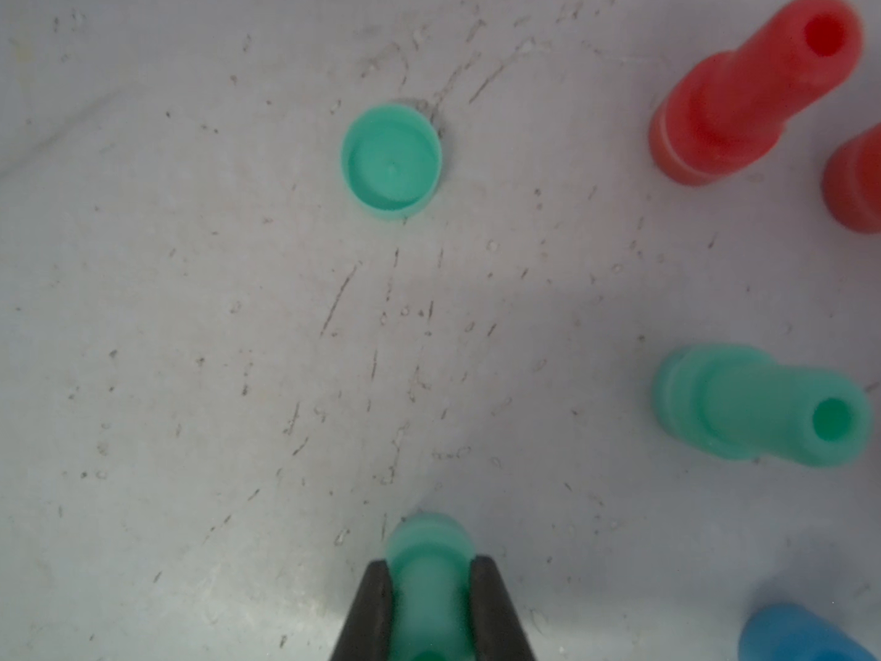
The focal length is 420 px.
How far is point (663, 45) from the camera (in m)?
0.114
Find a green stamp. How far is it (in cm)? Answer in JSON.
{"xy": [427, 652], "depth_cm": 7.3}
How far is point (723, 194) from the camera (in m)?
0.114
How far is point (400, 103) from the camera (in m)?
0.115
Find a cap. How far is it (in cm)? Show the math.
Position in the image: (392, 161)
Edges: (348, 127), (436, 191)
Apparent size = sqrt((436 - 348)**2 + (191 - 127)**2) = 109 px
Actual size ~ 2.7 cm
Depth = focal length * actual size / apparent size = 420 * 2.7 / 109 = 10.4 cm
